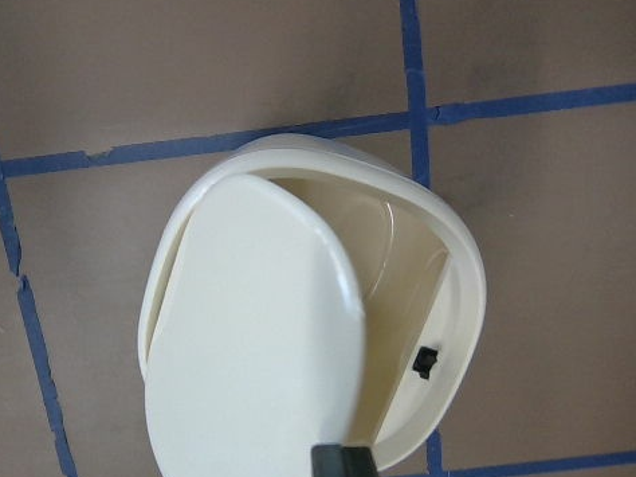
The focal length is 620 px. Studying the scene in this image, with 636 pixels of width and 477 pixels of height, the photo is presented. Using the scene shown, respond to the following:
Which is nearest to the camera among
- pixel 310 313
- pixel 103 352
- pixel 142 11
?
pixel 310 313

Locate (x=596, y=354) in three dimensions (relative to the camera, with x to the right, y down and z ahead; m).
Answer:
(0.178, 0.074, 0.399)

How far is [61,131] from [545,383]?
0.335 m

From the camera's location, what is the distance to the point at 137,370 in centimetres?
39.0

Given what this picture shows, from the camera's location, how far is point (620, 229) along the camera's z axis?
14.82 inches

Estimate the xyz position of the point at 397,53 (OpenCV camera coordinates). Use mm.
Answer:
(44, -101, 344)

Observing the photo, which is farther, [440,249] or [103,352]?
[103,352]

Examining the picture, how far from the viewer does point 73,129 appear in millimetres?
347

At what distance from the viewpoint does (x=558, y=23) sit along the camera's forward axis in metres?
0.344

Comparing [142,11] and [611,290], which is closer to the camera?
[142,11]

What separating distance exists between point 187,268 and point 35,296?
20.3cm

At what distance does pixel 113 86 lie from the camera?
34.2 centimetres

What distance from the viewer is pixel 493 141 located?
35.9 centimetres

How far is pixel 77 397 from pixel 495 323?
271 millimetres

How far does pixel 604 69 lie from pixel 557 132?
4.1 centimetres

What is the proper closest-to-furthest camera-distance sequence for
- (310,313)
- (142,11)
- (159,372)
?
(310,313)
(159,372)
(142,11)

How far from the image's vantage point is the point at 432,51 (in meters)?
0.345

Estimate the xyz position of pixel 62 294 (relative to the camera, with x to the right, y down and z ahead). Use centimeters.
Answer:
(-15.6, 3.4, 37.4)

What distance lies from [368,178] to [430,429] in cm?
10.9

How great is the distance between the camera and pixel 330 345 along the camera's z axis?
0.565 ft

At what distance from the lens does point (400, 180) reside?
0.226 meters

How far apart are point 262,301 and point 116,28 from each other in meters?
0.217
